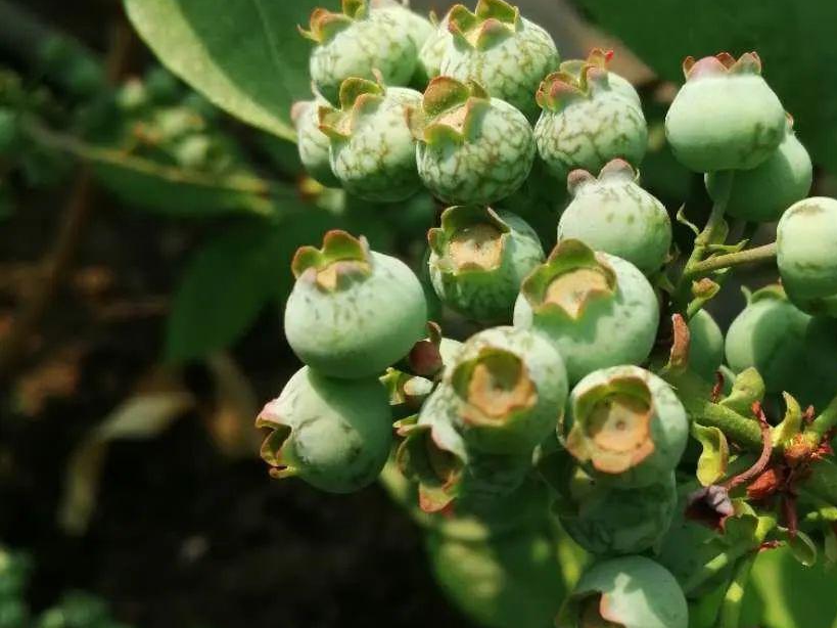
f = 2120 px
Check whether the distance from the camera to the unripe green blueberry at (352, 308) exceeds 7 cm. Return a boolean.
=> True
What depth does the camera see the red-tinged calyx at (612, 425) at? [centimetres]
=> 16.1
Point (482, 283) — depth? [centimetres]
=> 17.2
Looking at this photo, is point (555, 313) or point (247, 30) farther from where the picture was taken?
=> point (247, 30)
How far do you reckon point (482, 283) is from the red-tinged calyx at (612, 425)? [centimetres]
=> 1.8
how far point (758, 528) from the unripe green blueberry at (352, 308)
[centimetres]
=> 3.8
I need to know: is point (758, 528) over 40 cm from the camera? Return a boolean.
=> False
